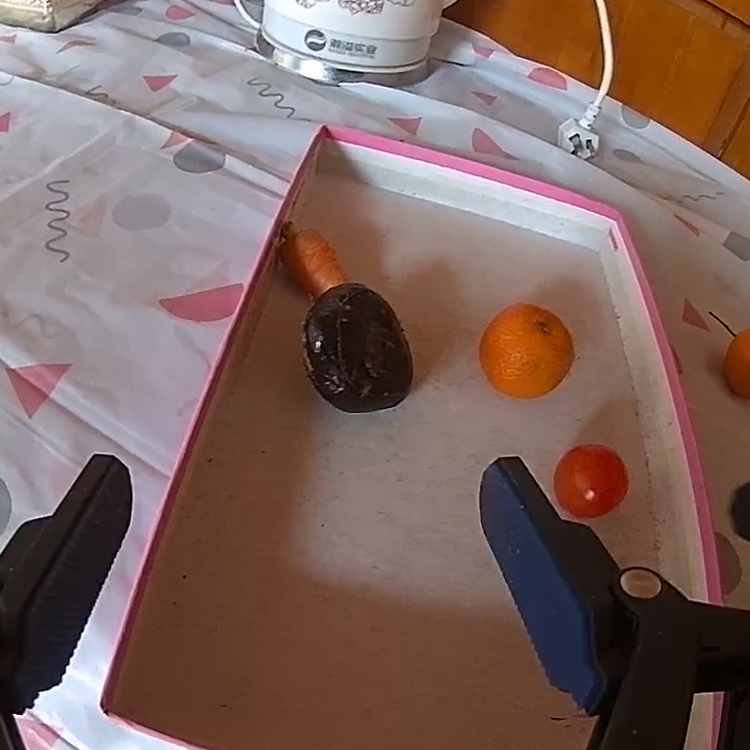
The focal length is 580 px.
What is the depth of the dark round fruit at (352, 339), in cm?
20.7
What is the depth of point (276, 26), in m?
0.431
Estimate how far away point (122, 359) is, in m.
0.220
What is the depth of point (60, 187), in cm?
29.3
